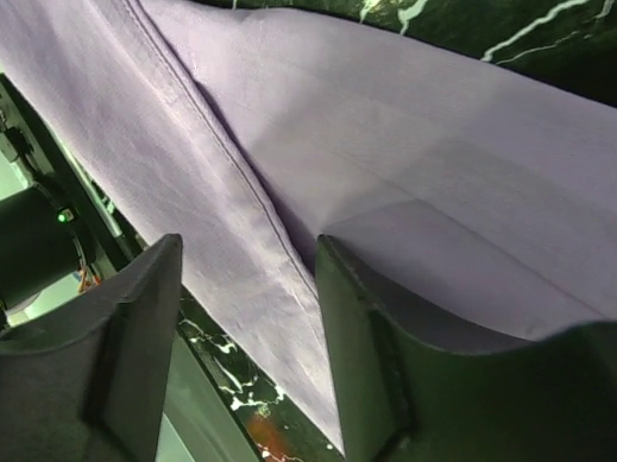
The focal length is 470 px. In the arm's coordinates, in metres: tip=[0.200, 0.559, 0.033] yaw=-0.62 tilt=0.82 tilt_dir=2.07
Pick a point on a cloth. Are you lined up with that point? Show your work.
Cloth: at (250, 132)
Going straight down, the gripper lands at: (270, 227)
Error right in the image: about -0.010 m
Error up in the image: about 0.032 m
Image right, in the arm's axes = (cos(yaw), sin(yaw)) = (cos(-0.62), sin(-0.62)) = (0.814, -0.581)
Image up, in the arm's axes = (-sin(yaw), cos(yaw)) = (0.581, 0.814)
Move = error right * image right + error up * image up = -0.010 * (0.814, -0.581) + 0.032 * (0.581, 0.814) = (0.010, 0.032) m
Goal = tip + move = (0.200, 0.559) + (0.010, 0.032) = (0.210, 0.591) m
Distance to move = sqrt(0.010^2 + 0.032^2) = 0.034 m
Lined up (within 0.02 m)? 0.034 >= 0.02, so no
